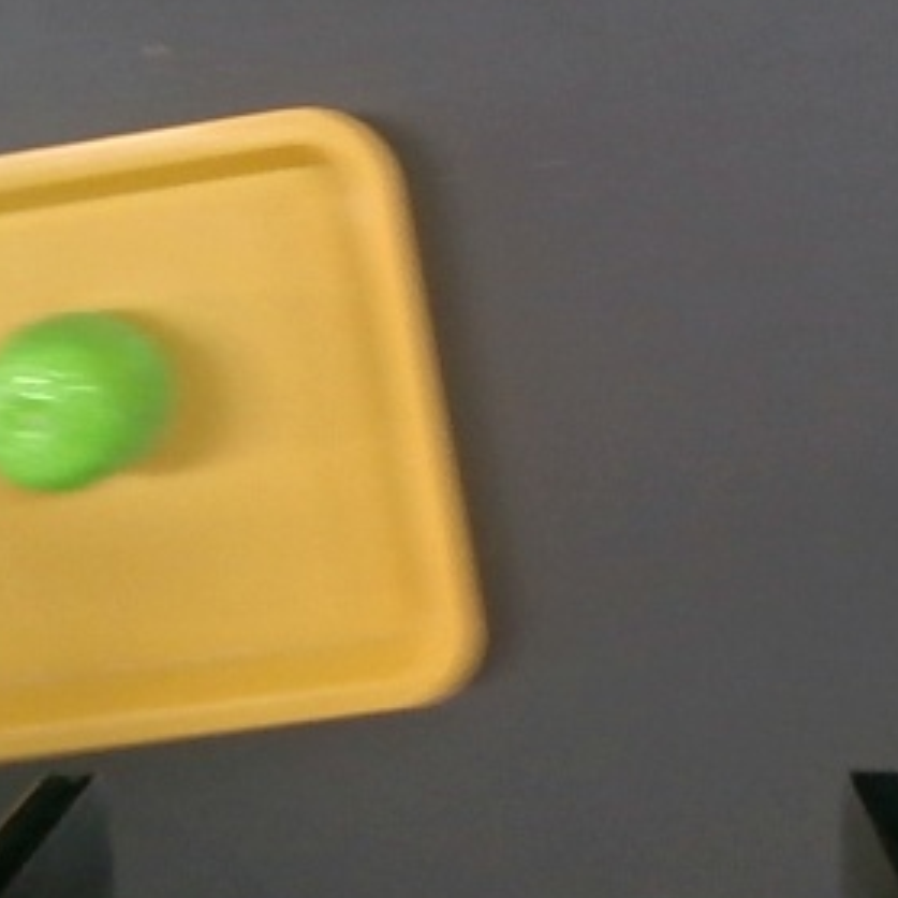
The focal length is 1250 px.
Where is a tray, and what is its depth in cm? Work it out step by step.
Pixel: (304, 632)
Opposite edges: (1, 155), (97, 752)
Size in pixels = √((97 − 1)² + (752 − 155)²) = 605 px
True size ≈ 26.7 cm
Distance = focal length × true size / size in pixels = 1250 × 26.7 / 605 = 55.2 cm
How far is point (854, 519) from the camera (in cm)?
55.9
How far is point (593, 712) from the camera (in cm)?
57.9
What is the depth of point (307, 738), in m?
0.582
